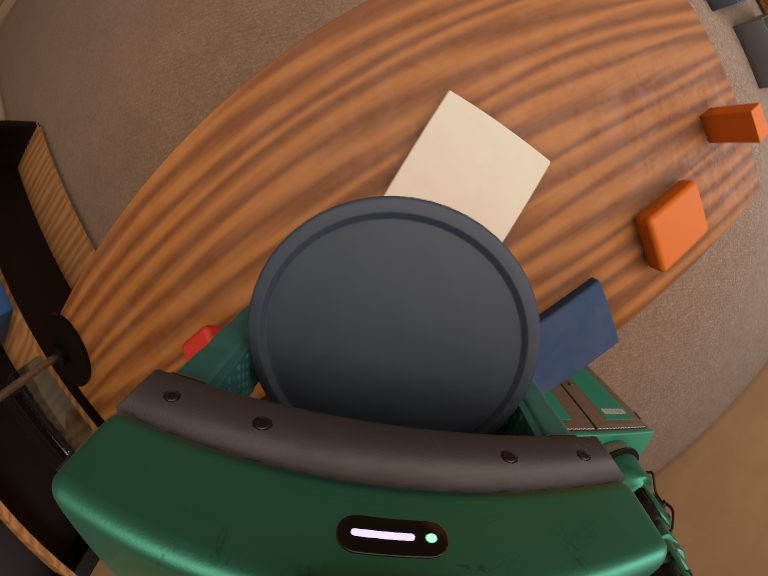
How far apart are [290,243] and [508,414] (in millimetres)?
98

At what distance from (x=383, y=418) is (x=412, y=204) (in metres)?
0.08

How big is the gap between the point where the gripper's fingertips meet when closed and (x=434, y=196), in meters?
0.28

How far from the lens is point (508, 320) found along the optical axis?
10.4 cm

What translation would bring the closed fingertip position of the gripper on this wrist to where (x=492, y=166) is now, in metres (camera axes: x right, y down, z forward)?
(0.152, -0.185, 0.214)

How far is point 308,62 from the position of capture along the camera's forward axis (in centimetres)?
39.2

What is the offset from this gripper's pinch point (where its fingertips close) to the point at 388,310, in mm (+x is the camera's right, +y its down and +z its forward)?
(3, -9, -101)

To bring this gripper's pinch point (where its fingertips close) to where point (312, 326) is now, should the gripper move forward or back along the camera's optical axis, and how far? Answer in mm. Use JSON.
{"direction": "back", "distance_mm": 97}

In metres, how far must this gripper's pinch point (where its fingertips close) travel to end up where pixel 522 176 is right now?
0.34

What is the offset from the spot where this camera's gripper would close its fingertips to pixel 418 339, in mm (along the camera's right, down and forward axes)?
(13, 1, -100)

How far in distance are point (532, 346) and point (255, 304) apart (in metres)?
0.10

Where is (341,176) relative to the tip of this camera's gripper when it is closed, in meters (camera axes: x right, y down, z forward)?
(-0.058, -0.173, 0.235)

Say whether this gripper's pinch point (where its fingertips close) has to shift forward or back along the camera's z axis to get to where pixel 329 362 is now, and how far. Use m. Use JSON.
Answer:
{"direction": "back", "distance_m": 0.095}

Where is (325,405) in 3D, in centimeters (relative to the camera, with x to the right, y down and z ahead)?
(-2.2, 4.4, 11.8)

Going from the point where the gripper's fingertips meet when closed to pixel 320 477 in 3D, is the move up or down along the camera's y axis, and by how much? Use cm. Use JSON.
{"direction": "down", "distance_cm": 2.0}

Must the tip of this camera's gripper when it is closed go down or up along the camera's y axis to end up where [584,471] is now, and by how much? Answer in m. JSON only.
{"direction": "down", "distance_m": 0.030}

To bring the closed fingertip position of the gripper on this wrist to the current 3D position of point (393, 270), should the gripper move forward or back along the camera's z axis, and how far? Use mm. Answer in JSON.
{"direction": "back", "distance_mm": 105}

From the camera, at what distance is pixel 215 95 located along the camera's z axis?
1.04m

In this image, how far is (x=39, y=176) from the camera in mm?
1014

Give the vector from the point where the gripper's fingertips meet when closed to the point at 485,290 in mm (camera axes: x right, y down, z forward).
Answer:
(34, -16, -106)
